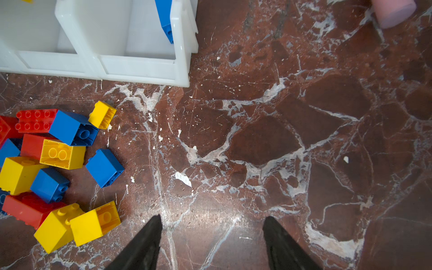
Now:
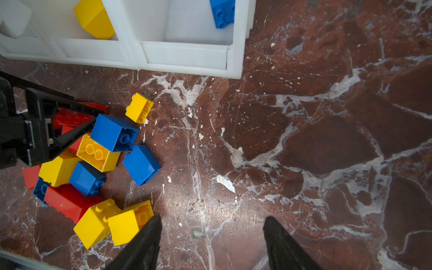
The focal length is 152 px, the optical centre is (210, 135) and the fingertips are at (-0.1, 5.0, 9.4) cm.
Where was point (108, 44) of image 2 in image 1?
[67, 57]
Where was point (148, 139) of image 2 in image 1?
[112, 143]
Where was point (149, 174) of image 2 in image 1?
[112, 175]
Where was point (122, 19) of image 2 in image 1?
[78, 37]
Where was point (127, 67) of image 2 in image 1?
[90, 78]
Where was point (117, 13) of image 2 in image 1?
[72, 30]
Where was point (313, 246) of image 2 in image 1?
[257, 226]
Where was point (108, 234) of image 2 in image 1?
[72, 238]
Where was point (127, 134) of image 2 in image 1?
[87, 130]
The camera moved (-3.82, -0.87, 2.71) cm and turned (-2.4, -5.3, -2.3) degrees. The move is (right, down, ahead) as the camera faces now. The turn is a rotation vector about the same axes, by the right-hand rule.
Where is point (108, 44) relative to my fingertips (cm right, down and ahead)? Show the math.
In image 1: (67, 57)
Lens distortion: small
With the camera's turn undone = (67, 57) rotated by (2.4, 5.3, 2.3) degrees = (92, 50)
Shift in x = 92 - 108 = -16 px
Pixels from centre = 92 - 210 = -118 px
Depth = (focal length * move right - pixels from centre * move ahead) / shift = (152 * (-3.82) - (-118) * 2.71) / (-16) = (-580.64 - (-319.78)) / (-16) = -260.86 / (-16) = 16.3 cm
Right of the camera ≈ -11.0 cm
Down from the camera ≈ -9.2 cm
From the fingertips = (right, down, depth) - fingertips = (-11.0, -9.2, 16.3) - (-0.1, 5.0, 9.4) = (-10.9, -14.2, 6.9) cm
Between the fingers? no
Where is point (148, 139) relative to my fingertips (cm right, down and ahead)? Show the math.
In image 1: (112, 143)
Lens distortion: small
With the camera's turn undone = (112, 143) rotated by (2.4, 5.3, 2.3) degrees = (131, 133)
Shift in x = 131 - 148 = -17 px
Pixels from centre = 131 - 210 = -79 px
Depth = (focal length * move right - pixels from centre * move ahead) / shift = (152 * (-3.82) - (-79) * 2.71) / (-17) = (-580.64 - (-214.09)) / (-17) = -366.55 / (-17) = 21.6 cm
Right of the camera = (x - centre x) * depth / focal length = (148 - 210) * 21.6 / 152 = -8.8 cm
Down from the camera = (y - centre y) * depth / focal length = (139 - 135) * 21.6 / 152 = 0.6 cm
From the fingertips = (right, down, depth) - fingertips = (-8.8, 0.6, 21.6) - (-0.1, 5.0, 9.4) = (-8.7, -4.4, 12.2) cm
Between the fingers? no
